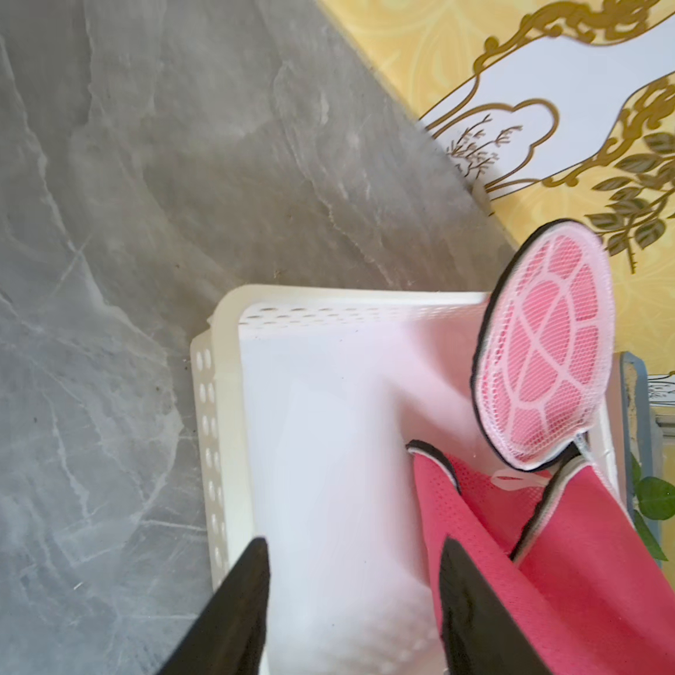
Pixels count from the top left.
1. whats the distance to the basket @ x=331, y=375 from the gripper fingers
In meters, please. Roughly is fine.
0.18 meters
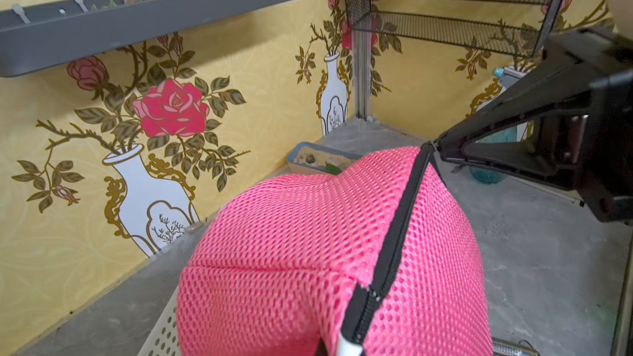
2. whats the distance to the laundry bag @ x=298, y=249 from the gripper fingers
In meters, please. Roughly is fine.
0.04 meters
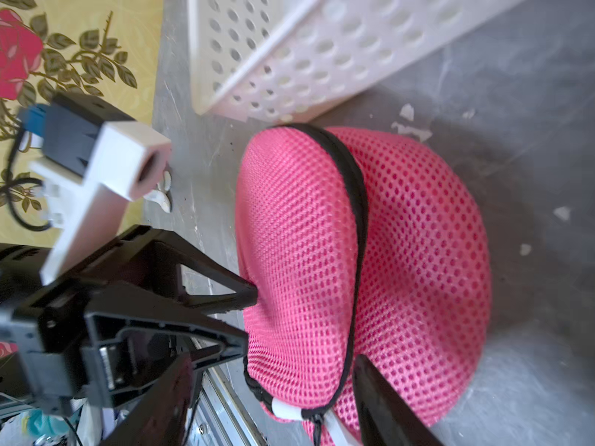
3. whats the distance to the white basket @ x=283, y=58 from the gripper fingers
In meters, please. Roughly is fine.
0.12 meters
